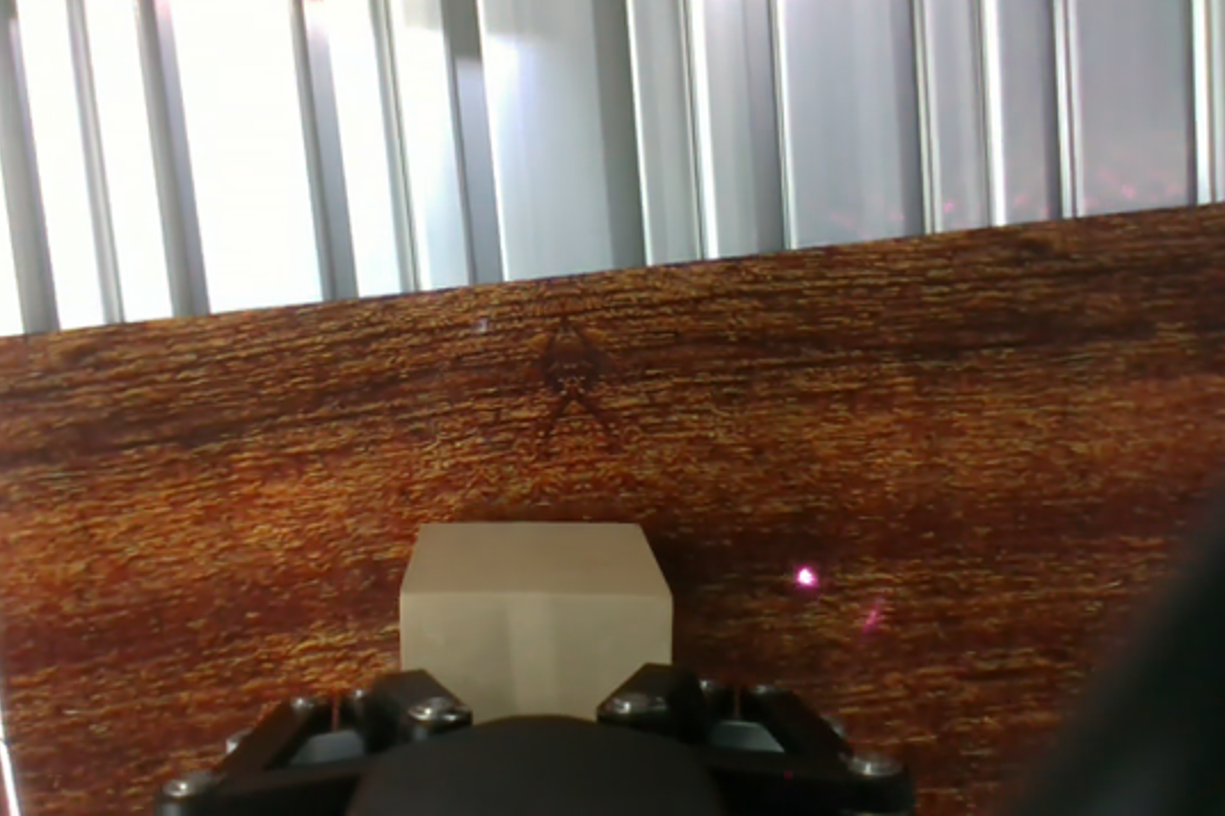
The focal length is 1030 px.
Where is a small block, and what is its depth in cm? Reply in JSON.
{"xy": [533, 616], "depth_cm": 19.4}
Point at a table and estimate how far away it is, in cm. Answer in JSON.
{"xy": [913, 428], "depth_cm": 28.8}
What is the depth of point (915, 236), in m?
0.284
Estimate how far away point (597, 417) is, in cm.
28.6
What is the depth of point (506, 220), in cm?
28.3
